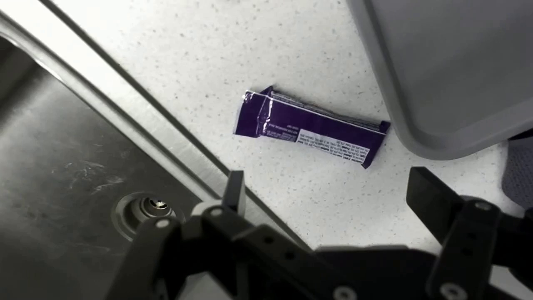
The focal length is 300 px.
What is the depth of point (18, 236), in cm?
50.1
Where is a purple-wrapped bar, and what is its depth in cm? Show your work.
Pixel: (312, 127)
Edges: (241, 106), (381, 143)
Apparent size = sqrt((381 - 241)**2 + (143 - 106)**2) = 145 px
Actual size ~ 13.4 cm
Depth = focal length * actual size / apparent size = 300 * 13.4 / 145 = 27.7 cm
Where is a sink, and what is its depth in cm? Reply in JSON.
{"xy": [83, 167], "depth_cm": 44.8}
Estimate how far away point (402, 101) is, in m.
0.27
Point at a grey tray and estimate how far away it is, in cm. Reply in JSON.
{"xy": [462, 63], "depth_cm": 26.5}
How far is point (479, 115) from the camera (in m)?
0.29
